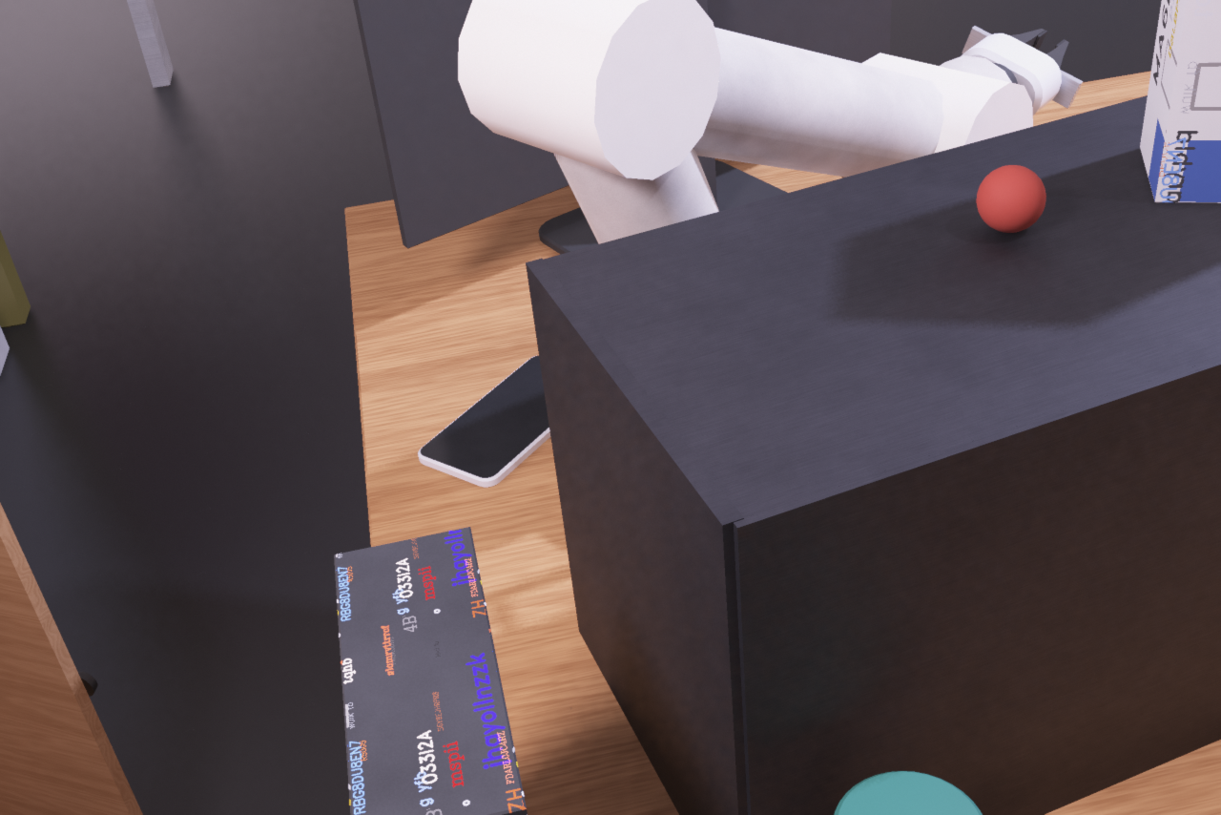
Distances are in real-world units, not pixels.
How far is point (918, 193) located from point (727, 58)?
148 millimetres

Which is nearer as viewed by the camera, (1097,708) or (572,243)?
(1097,708)

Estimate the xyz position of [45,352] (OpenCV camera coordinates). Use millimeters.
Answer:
(-1159, -112, 2740)

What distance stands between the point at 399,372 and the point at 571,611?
32.9 centimetres

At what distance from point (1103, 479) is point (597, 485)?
0.790 feet

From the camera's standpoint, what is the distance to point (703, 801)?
2.148ft

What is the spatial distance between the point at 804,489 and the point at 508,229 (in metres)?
0.81

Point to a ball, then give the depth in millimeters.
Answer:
(1011, 198), 642 millimeters

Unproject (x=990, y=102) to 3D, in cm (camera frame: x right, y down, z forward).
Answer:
(26.3, -21.1, 92.5)

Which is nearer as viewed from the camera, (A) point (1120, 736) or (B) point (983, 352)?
(B) point (983, 352)

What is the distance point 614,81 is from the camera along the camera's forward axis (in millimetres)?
690

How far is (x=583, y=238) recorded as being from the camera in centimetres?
123.6

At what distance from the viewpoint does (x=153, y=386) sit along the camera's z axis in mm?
2598

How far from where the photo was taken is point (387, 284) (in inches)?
47.96

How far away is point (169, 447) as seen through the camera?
2.42 meters

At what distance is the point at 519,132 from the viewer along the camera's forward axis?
75.3 centimetres

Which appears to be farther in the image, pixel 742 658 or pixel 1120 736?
pixel 1120 736

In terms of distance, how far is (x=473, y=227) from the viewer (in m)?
1.29
